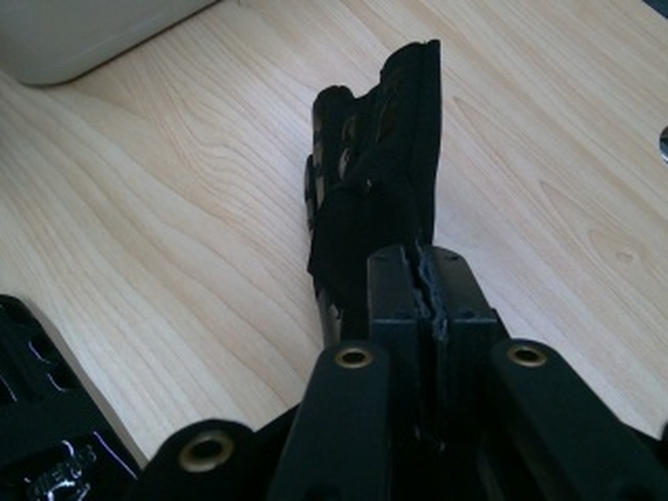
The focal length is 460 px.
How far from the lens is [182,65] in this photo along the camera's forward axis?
0.288 m

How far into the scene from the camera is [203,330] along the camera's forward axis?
0.729 feet

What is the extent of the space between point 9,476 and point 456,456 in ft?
0.620

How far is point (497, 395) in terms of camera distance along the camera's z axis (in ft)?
0.216

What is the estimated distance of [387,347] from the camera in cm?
7.7

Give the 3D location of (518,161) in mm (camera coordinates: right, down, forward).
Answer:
(111, -53, 263)

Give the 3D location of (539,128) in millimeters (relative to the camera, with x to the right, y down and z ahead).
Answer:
(129, -77, 274)

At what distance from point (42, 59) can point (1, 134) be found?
0.047m

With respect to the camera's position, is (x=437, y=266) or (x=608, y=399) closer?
(x=437, y=266)

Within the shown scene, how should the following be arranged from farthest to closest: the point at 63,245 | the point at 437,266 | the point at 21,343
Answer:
1. the point at 63,245
2. the point at 21,343
3. the point at 437,266

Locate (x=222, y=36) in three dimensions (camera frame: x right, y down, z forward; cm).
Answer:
(-7.1, -13.8, 29.8)

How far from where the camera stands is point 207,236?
242mm

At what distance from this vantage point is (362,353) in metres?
0.071

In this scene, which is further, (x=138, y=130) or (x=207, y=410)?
(x=138, y=130)

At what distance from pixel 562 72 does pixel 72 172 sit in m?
0.307

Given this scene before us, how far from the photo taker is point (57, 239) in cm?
24.0

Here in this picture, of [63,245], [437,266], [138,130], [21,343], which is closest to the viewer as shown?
[437,266]

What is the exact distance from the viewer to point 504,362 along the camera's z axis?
6.7 cm

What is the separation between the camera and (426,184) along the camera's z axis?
5.02 inches

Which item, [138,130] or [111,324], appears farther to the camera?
[138,130]

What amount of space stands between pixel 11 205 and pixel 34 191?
13 millimetres

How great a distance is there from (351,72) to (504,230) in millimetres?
139

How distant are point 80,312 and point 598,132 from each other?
1.015 ft
